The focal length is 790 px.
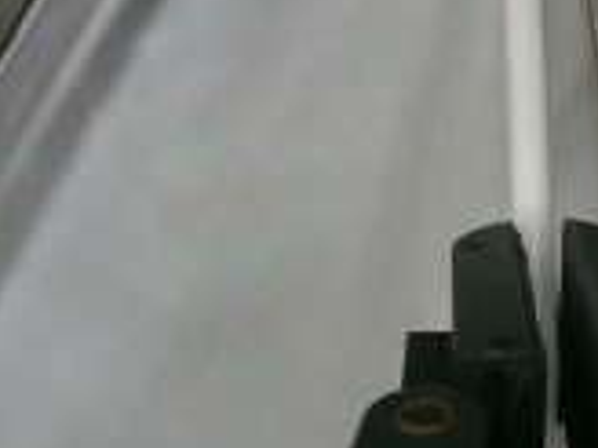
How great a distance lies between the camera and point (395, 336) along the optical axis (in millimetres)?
150

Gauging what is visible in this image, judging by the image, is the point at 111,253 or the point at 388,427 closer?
the point at 388,427

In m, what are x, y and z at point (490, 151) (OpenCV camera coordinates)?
(0.037, -0.014, 0.151)

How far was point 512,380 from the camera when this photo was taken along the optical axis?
69 millimetres

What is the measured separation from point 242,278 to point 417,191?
0.038 m

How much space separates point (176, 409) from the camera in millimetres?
158

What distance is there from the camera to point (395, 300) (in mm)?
151

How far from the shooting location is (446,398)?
71 mm

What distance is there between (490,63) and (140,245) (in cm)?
7.7

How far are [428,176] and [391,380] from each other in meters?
0.040

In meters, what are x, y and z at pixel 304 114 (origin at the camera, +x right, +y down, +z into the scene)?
(0.002, -0.022, 0.160)

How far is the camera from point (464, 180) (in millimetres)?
151

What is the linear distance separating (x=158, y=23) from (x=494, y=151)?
0.072 metres

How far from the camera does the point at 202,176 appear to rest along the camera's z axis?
0.534 feet

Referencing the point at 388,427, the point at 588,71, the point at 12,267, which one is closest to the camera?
the point at 388,427

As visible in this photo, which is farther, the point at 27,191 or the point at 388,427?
the point at 27,191

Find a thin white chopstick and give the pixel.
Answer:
(526, 71)

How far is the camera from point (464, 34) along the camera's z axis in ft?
0.509
